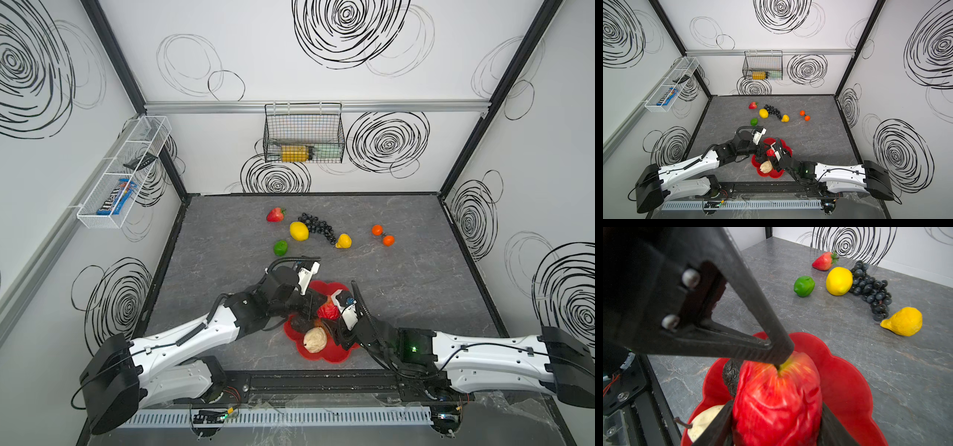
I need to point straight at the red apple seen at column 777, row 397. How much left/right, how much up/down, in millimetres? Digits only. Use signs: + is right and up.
[2, 31]
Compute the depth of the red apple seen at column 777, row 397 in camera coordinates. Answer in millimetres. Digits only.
64
